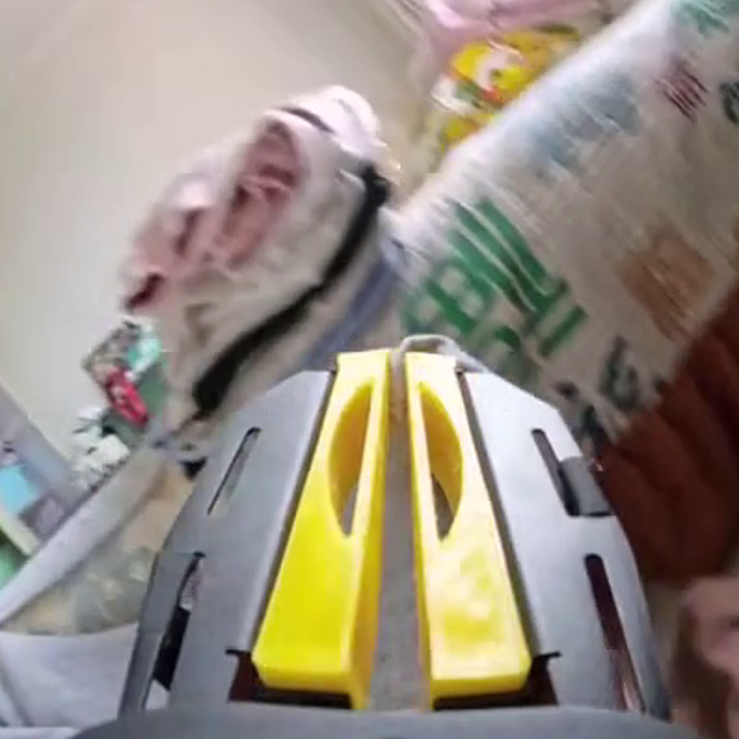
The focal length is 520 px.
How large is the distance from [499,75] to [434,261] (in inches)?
33.75

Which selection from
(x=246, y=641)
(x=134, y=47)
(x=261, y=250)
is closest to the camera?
(x=246, y=641)

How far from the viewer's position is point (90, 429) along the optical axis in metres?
2.650

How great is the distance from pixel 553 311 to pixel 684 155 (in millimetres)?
243

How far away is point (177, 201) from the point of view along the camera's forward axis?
1.566ft

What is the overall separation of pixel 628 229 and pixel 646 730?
55.8 centimetres

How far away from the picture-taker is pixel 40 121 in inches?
106.64

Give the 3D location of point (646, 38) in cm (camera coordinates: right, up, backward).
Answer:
(33.7, 40.7, -51.4)

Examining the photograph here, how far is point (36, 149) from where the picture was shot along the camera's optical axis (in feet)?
8.979

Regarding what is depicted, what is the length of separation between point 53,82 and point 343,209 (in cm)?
338.6

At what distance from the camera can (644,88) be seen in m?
0.500

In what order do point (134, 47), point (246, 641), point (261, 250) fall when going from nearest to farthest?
point (246, 641)
point (261, 250)
point (134, 47)

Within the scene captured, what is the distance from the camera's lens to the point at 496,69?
1112mm

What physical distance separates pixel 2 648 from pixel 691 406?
86.7 cm

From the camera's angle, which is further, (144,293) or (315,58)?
(315,58)

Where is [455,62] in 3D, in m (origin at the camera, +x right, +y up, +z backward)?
(0.210, 0.774, -1.183)

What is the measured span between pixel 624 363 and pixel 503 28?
1029 millimetres

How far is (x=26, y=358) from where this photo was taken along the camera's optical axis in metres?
2.934

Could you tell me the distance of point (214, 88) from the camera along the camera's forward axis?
271.5 centimetres

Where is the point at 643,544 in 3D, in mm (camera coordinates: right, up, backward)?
(327, -212, -560)

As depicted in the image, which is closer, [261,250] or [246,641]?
[246,641]

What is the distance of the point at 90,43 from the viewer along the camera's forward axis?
8.620 ft

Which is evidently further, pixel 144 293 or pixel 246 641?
pixel 144 293
